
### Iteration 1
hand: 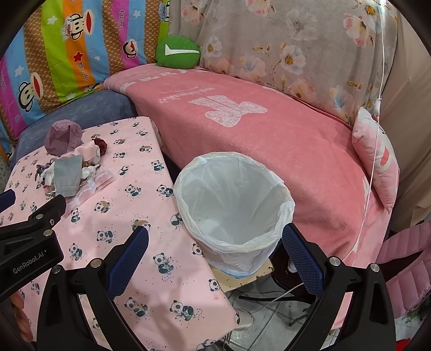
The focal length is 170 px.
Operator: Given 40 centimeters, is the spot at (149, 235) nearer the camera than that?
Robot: Yes.

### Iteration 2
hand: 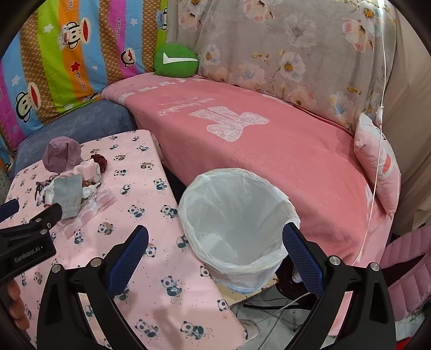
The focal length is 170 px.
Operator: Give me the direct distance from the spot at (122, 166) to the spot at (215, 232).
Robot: 34.6 centimeters.
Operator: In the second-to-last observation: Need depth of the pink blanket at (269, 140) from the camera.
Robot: 44.8 centimeters.
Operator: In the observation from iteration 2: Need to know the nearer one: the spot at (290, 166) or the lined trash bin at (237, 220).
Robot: The spot at (290, 166).

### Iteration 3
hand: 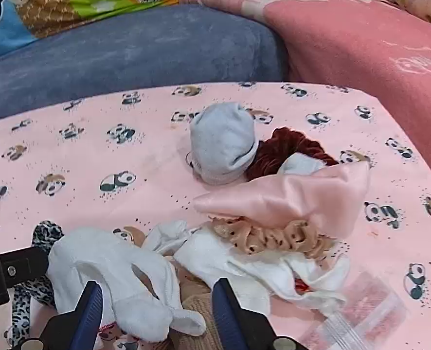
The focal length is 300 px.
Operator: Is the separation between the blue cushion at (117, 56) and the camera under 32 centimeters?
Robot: No.
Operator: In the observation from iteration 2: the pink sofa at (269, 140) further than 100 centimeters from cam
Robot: No.
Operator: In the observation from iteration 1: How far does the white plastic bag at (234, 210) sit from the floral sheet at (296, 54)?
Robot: 86.8 centimeters.

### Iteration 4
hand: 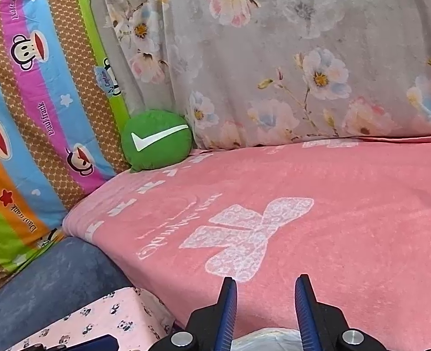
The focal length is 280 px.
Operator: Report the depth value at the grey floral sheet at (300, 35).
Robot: 76.2 centimeters.
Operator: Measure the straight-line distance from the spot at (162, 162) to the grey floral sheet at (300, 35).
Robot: 81.4 centimeters.
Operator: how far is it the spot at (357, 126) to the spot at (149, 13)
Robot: 96.7 centimeters.
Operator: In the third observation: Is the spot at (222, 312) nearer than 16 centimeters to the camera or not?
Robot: Yes.
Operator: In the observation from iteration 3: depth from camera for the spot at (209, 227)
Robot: 18.1 centimeters.

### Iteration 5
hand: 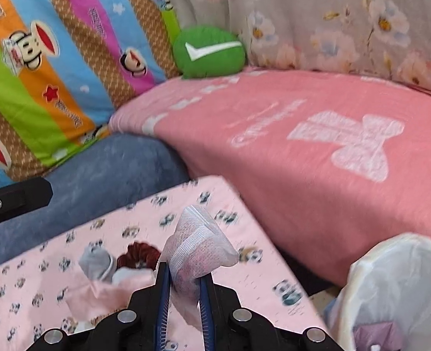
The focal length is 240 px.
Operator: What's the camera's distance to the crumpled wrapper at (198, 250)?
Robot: 10.2 centimeters.

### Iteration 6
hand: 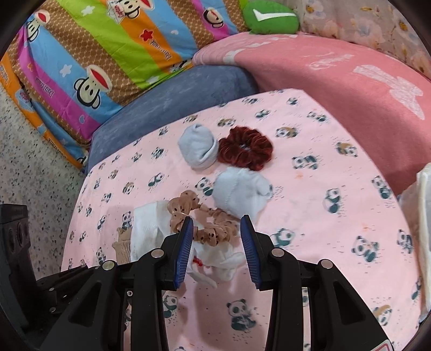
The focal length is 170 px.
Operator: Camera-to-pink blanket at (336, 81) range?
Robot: 24.1 centimeters.
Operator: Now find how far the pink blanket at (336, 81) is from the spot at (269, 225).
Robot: 34.2 centimeters.
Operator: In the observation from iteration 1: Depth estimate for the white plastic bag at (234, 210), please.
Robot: 52.2 centimeters.
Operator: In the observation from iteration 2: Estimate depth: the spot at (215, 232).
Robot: 52.1 centimeters.
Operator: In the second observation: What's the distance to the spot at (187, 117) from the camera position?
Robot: 53.7 centimeters.
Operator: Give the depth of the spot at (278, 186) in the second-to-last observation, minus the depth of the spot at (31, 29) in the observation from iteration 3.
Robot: -20.6 centimeters.
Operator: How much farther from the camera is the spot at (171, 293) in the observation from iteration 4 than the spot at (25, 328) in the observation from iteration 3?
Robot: 37.0 centimeters.
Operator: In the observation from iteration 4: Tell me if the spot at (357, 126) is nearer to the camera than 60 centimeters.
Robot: No.
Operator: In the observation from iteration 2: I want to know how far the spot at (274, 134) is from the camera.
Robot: 53.3 centimeters.
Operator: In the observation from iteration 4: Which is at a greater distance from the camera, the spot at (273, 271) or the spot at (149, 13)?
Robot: The spot at (149, 13).
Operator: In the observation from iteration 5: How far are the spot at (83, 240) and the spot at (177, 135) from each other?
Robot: 37.2 centimeters.
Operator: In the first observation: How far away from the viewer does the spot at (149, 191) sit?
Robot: 32.3 centimeters.
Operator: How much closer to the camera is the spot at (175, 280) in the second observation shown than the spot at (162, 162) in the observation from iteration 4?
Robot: 106.2 centimeters.
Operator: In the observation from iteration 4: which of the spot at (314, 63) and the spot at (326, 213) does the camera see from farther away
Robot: The spot at (314, 63).
